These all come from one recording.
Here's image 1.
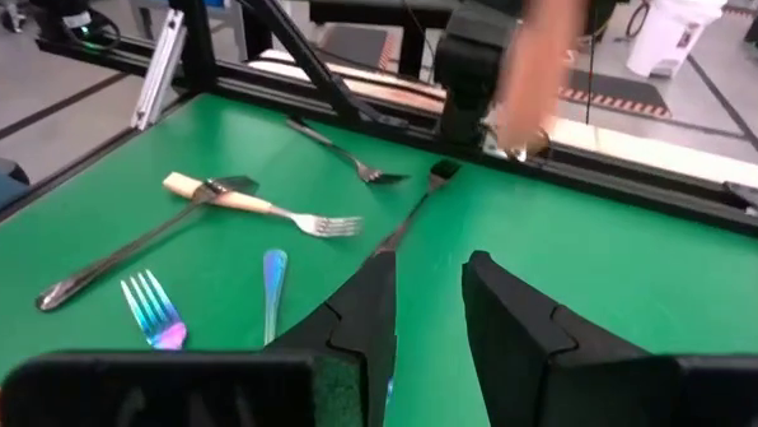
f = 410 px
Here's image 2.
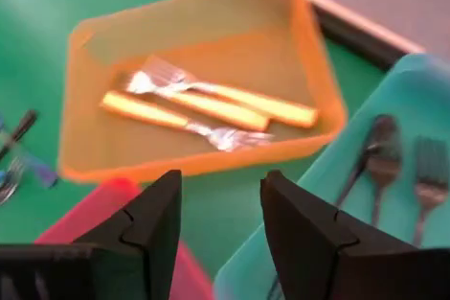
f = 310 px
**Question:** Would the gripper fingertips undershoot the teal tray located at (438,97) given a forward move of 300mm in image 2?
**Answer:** No

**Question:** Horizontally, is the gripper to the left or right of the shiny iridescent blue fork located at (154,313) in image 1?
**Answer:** Right

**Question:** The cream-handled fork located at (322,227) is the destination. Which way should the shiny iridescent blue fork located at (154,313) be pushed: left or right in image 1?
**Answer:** Right

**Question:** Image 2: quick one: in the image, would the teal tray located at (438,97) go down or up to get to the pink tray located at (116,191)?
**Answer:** Down

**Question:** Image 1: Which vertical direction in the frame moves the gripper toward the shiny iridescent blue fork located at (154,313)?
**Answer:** Down

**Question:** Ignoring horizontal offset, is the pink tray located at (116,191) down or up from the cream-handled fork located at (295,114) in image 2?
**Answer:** Down

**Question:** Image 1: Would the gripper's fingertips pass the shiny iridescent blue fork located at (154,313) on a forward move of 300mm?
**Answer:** Yes

